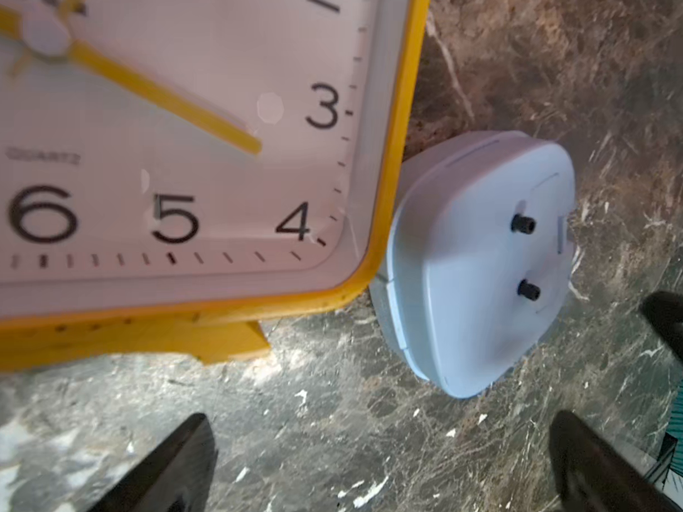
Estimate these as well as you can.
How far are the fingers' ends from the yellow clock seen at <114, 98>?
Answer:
The distance from the fingertips to the yellow clock seen at <114, 98> is 9 centimeters.
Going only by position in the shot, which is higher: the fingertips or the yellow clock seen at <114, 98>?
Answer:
The yellow clock seen at <114, 98> is higher in the shot.
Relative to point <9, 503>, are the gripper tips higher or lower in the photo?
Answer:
In the photo, the gripper tips appear higher than point <9, 503>.
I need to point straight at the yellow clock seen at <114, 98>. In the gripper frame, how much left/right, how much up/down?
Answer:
To line the gripper up with the yellow clock seen at <114, 98> in its own frame, it should move 5 centimeters to the left and 8 centimeters up.
